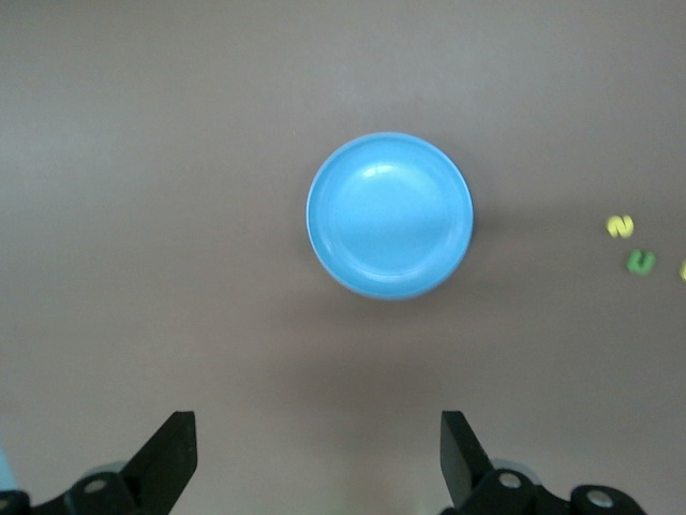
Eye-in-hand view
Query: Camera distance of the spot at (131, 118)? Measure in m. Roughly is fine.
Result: 0.56 metres
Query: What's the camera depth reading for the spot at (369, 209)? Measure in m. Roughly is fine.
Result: 0.52 metres
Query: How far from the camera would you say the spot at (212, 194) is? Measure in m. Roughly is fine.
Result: 0.56 metres
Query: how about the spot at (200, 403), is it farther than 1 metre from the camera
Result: no
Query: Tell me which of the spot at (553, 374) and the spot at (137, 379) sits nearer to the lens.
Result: the spot at (553, 374)
